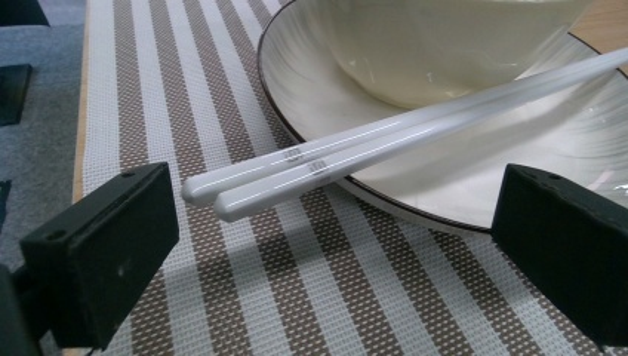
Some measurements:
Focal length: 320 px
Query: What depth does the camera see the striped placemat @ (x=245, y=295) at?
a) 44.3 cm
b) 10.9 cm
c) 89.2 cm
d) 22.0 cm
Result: b
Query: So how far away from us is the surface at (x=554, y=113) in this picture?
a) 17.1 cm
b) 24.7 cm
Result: a
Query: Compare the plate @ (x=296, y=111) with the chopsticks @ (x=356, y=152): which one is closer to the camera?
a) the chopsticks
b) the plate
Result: a
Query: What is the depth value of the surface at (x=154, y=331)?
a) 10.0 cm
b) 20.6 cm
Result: a
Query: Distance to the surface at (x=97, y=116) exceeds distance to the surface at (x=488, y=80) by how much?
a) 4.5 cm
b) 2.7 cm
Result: b
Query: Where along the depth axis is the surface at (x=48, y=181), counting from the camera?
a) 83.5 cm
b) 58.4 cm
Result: a
